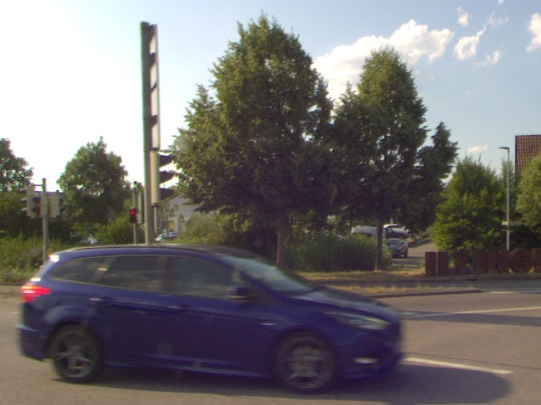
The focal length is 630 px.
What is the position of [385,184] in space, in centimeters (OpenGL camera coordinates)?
(451, 67, -2465)

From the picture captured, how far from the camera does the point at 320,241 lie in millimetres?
32613

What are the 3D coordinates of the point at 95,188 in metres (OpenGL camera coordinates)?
(-12.40, 0.86, -46.47)

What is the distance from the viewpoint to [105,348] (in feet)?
22.8

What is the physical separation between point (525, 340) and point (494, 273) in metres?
16.4

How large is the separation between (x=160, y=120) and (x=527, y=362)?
1003 centimetres

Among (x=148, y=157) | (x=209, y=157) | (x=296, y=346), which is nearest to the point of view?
(x=296, y=346)

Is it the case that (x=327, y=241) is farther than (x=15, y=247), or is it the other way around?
(x=327, y=241)

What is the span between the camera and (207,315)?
656cm

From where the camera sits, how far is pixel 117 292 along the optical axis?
6992 millimetres

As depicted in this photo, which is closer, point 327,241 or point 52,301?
point 52,301

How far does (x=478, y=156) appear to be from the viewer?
37981 mm

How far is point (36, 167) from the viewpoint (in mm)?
53741

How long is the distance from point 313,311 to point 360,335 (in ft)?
1.76

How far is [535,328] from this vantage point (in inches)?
436

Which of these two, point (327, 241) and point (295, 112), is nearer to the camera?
point (295, 112)

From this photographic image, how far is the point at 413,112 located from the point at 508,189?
12057 mm

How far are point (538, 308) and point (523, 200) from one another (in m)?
15.6

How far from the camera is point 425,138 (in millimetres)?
26878

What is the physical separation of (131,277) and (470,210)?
30905mm

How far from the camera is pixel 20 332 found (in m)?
7.34

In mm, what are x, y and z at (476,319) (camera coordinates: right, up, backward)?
(4225, -2289, -12524)

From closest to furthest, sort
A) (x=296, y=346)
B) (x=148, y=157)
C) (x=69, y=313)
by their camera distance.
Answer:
(x=296, y=346) → (x=69, y=313) → (x=148, y=157)
